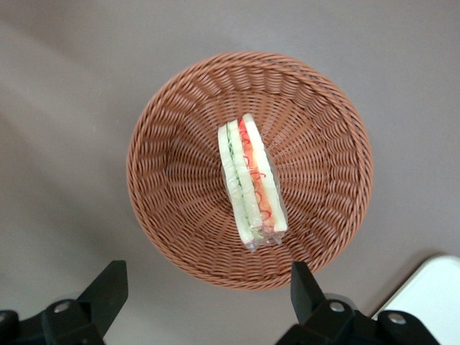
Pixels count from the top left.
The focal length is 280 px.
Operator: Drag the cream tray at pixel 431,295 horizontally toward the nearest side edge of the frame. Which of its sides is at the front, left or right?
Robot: Right.
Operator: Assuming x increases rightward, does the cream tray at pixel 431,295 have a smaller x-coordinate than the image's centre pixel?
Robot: No.
